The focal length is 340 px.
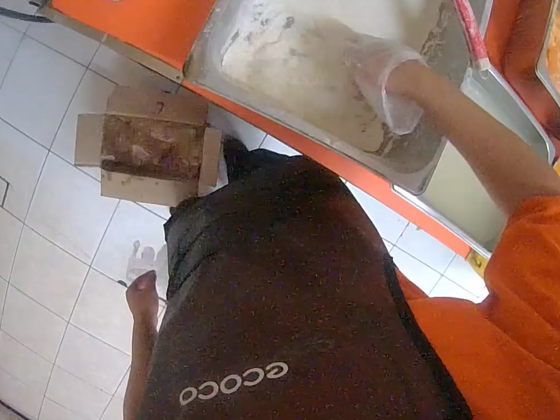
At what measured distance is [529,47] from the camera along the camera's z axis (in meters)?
0.558

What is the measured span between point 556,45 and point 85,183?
173.1 cm

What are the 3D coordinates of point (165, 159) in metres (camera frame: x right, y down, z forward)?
(-0.398, -0.173, 1.135)

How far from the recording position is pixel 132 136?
3.545 feet

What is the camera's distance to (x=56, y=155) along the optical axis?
124.6 cm

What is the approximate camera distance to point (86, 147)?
1035 millimetres

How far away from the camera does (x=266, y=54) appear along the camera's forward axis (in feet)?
1.528

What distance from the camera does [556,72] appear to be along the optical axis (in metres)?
0.534

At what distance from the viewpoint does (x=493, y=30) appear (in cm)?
52.2

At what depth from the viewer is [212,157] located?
1.081 metres

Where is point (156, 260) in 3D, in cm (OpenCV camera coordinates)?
(-29.4, 12.5, 77.7)

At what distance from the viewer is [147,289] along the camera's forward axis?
0.654 m

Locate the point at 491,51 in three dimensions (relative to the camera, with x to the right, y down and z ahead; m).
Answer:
(0.430, -0.301, 0.530)
